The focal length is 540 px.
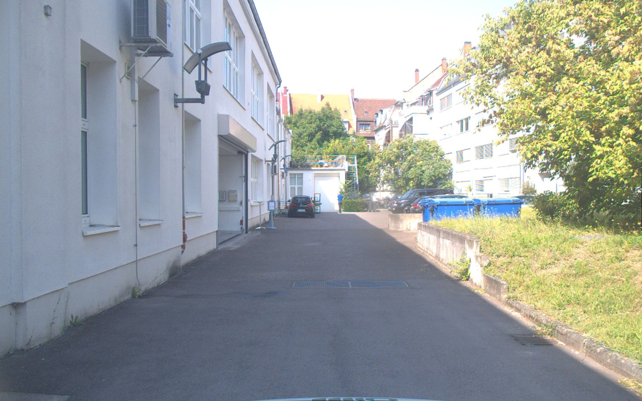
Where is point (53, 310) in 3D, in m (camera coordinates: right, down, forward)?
(-2.86, 1.13, 5.66)

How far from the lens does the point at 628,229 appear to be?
10.9 metres

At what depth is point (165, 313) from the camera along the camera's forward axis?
711 centimetres

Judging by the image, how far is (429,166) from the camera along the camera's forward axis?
55837 mm

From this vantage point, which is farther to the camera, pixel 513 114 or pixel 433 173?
pixel 433 173

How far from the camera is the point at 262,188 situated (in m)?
27.9

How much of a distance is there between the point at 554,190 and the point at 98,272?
9848 millimetres

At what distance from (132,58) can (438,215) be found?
9.85 m

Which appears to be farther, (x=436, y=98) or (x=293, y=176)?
(x=436, y=98)

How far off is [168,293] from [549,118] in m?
7.79

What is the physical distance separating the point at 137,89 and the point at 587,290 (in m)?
7.18

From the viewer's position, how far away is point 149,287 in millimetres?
9038

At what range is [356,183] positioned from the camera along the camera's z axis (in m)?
62.0

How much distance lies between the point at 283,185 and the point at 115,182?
41066 mm

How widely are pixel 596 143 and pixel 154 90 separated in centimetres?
839

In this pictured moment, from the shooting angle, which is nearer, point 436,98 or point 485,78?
point 485,78

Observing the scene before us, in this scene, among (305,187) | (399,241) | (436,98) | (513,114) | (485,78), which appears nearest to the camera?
(513,114)

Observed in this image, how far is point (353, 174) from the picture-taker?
62545 mm

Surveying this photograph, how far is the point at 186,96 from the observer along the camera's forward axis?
40.1 ft

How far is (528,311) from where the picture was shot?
720 centimetres

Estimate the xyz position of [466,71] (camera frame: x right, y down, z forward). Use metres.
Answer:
(2.83, -2.42, 10.94)

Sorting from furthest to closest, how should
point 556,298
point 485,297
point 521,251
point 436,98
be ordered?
point 436,98
point 521,251
point 485,297
point 556,298

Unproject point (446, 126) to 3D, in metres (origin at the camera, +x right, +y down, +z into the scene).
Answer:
(13.54, -7.54, 60.65)
